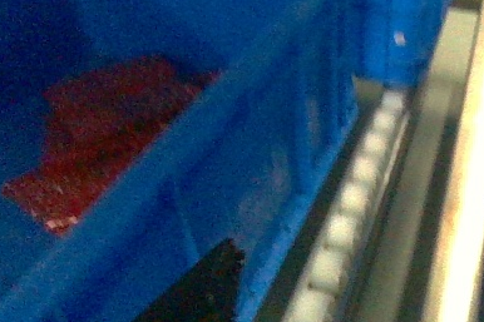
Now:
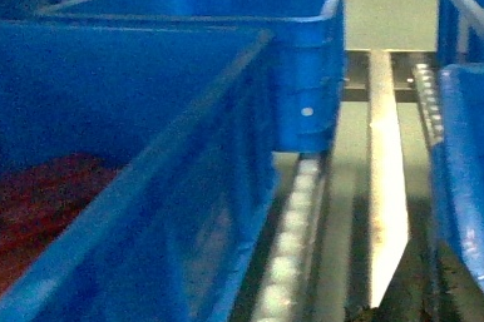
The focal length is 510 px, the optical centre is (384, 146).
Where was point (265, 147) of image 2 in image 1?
[340, 83]
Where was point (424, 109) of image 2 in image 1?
out of view
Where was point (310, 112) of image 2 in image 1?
[403, 38]
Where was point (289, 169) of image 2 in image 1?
[372, 96]
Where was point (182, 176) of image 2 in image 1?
[211, 160]
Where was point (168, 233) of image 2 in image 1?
[186, 233]
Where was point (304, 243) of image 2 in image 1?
[370, 199]
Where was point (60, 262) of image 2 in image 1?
out of view
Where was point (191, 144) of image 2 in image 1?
[226, 121]
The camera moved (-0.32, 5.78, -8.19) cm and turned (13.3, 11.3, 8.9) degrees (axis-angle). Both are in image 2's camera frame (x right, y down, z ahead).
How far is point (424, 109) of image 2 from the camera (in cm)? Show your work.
Match in image 1: out of view, so can't triangulate
Depth ≈ 84.1 cm
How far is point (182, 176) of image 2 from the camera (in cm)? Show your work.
Match in image 1: (211, 160)
Lens distortion: small
Without the rotation = (211, 160) rotated by (-13.3, -11.3, -8.9) degrees = (93, 328)
Parallax in y = 328 - 176 = 152 px
Pixels from centre = 328 - 146 = 182 px
Depth = (focal length × move down - pixels from centre × move ahead) / parallax = (510 × 5.78 - 182 × (-8.19)) / 152 = (2947.8 - (-1490.58)) / 152 = 4438.38 / 152 = 29.2 cm
